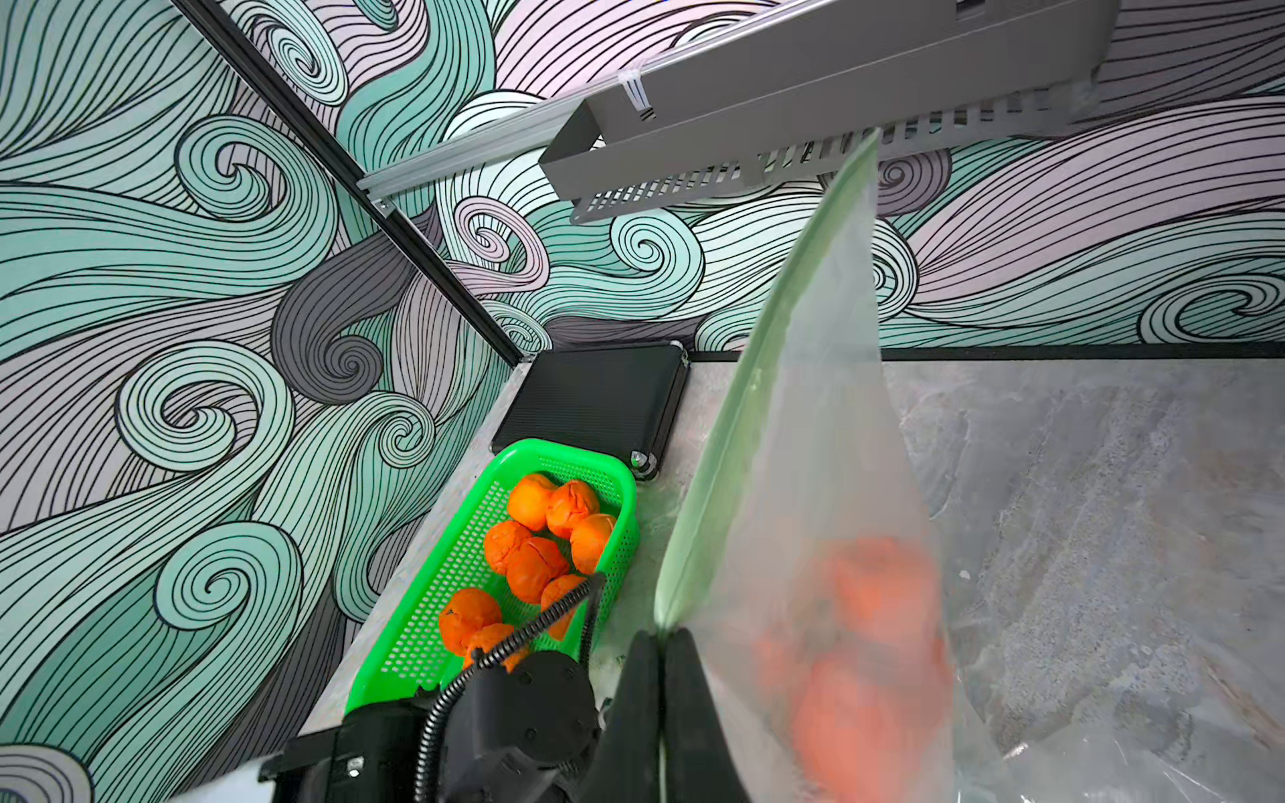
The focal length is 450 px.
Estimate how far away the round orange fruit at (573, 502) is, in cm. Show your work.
Physical size ≈ 7.1 cm
Opposite edges: (548, 526), (591, 487)
Size in the image = √((591 - 548)² + (526 - 487)²) = 58 px
Depth = focal length × physical size / size in the image = 450 × 7.1 / 58 = 55.1 cm
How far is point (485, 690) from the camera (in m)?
0.24
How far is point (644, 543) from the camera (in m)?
0.58
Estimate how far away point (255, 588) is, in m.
0.62
